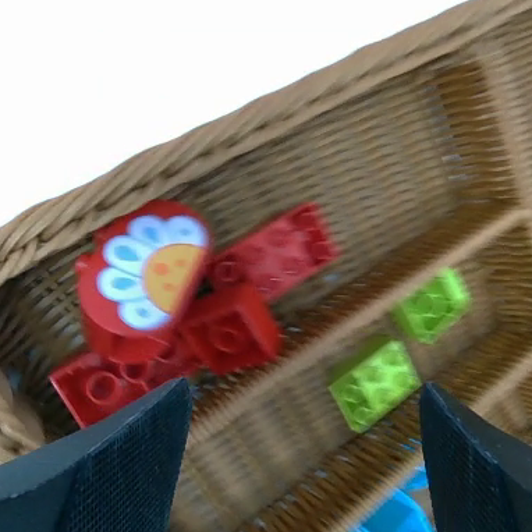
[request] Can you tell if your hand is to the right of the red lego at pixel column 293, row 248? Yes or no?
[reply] yes
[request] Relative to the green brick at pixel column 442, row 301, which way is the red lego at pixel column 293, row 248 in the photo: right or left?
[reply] left
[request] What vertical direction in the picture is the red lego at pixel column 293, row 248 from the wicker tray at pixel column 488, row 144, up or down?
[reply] down
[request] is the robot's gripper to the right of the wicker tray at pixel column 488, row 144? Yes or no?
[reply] no
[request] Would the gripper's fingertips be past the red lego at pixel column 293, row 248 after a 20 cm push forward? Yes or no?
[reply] yes
